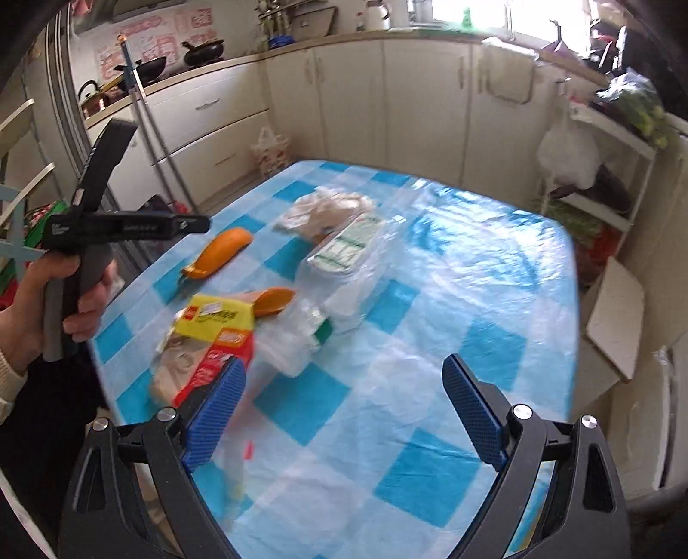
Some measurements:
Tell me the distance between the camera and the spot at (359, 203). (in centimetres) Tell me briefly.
Around 26.7 cm.
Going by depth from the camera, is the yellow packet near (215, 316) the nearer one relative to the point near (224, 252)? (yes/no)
yes
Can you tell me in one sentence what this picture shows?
A kitchen with white cabinets and a table covered in a blue and white checked cloth, with food packaging and an orange object on it, while a hand at the left holds a black gripper-like device.
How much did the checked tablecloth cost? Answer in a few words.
Can't tell from the photo.
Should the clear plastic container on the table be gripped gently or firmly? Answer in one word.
Gently
